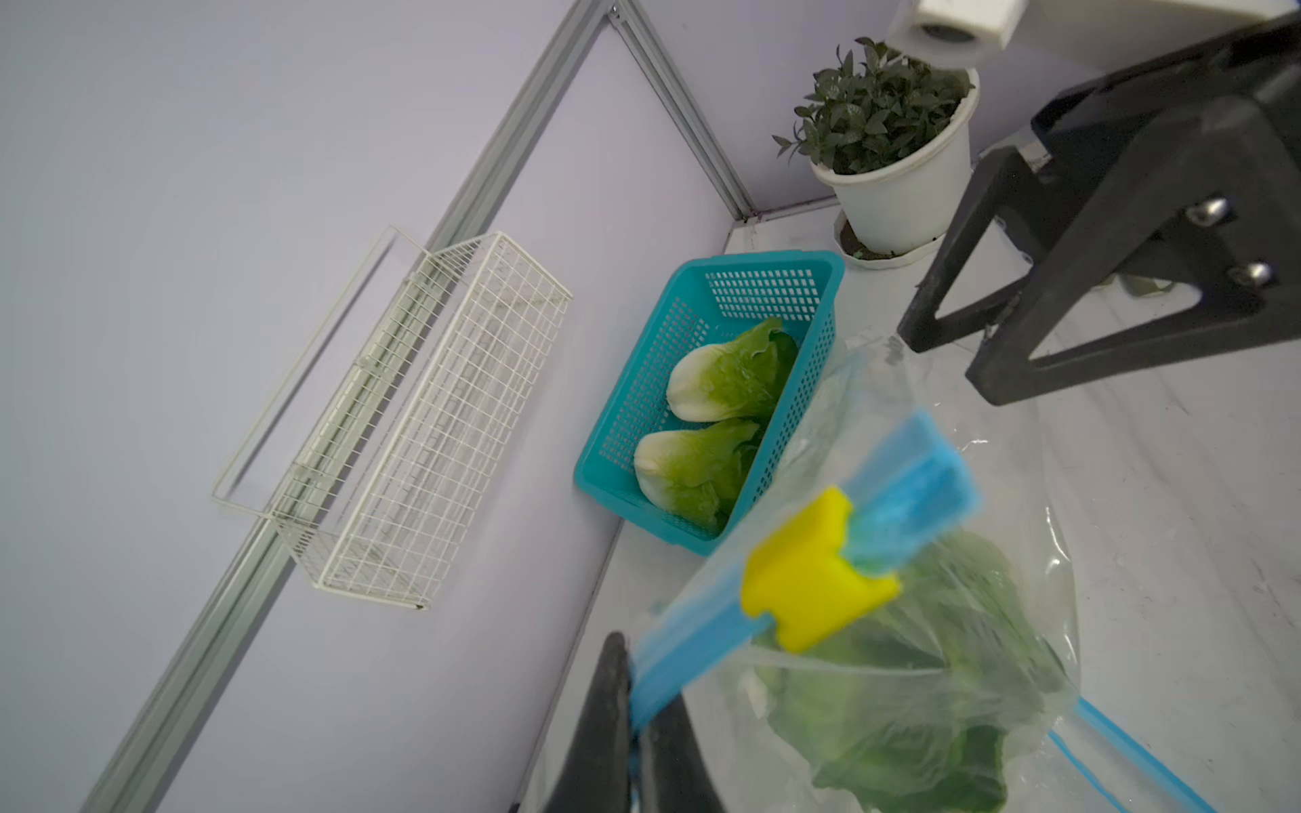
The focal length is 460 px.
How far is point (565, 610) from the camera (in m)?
0.63
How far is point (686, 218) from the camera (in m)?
0.76
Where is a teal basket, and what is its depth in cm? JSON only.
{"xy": [738, 289], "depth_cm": 65.0}
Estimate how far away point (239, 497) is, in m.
0.37
